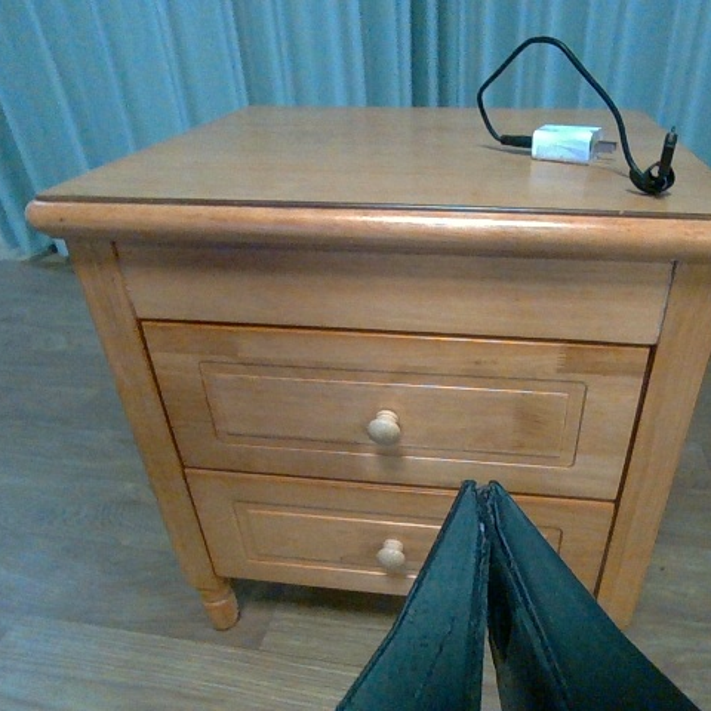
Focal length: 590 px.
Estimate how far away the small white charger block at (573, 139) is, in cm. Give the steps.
Real span ≈ 2.8 cm
Endpoints: (572, 163), (574, 126)
Span in the image = sqrt((574 - 572)^2 + (163 - 126)^2) = 37 px
Depth = focal length * real span / span in the image = 590 * 2.8 / 37 = 44.6 cm
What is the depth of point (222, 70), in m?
1.30
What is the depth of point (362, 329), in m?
0.43
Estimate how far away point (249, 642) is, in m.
0.66
